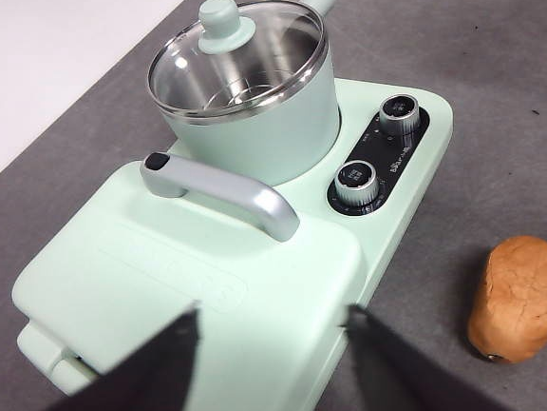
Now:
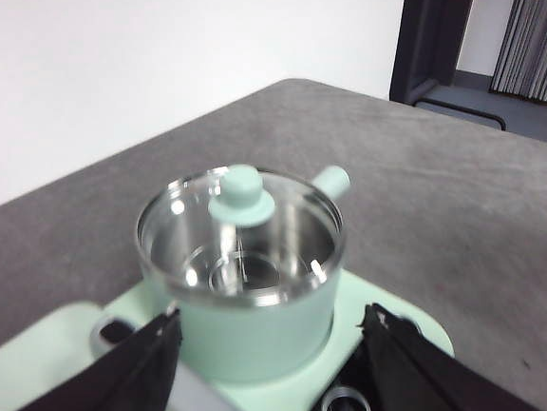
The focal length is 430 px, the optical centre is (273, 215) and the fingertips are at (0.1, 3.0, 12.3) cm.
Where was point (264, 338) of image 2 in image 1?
[276, 136]
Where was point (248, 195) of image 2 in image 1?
[226, 21]
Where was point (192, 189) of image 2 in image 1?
[187, 44]
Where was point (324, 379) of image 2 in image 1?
[338, 162]
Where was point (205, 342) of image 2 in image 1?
[233, 153]
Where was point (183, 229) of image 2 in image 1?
[194, 83]
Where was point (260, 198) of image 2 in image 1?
[240, 22]
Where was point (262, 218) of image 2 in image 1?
[246, 38]
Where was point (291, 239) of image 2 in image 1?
[282, 63]
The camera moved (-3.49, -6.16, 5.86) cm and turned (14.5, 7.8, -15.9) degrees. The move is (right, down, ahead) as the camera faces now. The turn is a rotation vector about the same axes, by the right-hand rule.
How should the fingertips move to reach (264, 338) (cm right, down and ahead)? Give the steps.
Same point in image 1: (276, 136)
Lens distortion: small
Without the rotation = (276, 136) rotated by (-14.5, -7.8, 15.9) degrees = (224, 240)
Disparity in y = 240 − 338 = -98 px
Pixels from centre = 240 − 215 = 25 px
Depth = (focal length × move down − pixels from centre × move ahead) / disparity = (430 × (-6.16) − 25 × 5.86) / (-98) = (-2648.8 − 146.5) / (-98) = -2795.3 / (-98) = 28.5 cm
Right of the camera = (x − centre x) × depth / focal length = (264 − 273) × 28.5 / 430 = -0.6 cm
Down from the camera = (y − centre y) × depth / focal length = (338 − 215) × 28.5 / 430 = 8.2 cm
From the fingertips = (right, down, depth) − fingertips = (-0.6, 8.2, 28.5) − (0.1, 3.0, 12.3) = (-0.7, 5.2, 16.2) cm
Between the fingers? no
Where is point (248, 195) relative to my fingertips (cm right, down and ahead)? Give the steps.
Same point in image 1: (226, 21)
Lens distortion: small
Without the rotation = (226, 21) rotated by (-14.5, -7.8, 15.9) degrees = (210, 125)
Disparity in y = 125 − 195 = -70 px
Pixels from centre = 125 − 215 = -90 px
Depth = (focal length × move down − pixels from centre × move ahead) / disparity = (430 × (-6.16) − (-90) × 5.86) / (-70) = (-2648.8 − (-527.4)) / (-70) = -2121.4 / (-70) = 30.3 cm
Right of the camera = (x − centre x) × depth / focal length = (248 − 273) × 30.3 / 430 = -1.8 cm
Down from the camera = (y − centre y) × depth / focal length = (195 − 215) × 30.3 / 430 = -1.4 cm
From the fingertips = (right, down, depth) − fingertips = (-1.8, -1.4, 30.3) − (0.1, 3.0, 12.3) = (-1.9, -4.4, 18.0) cm
Between the fingers? no
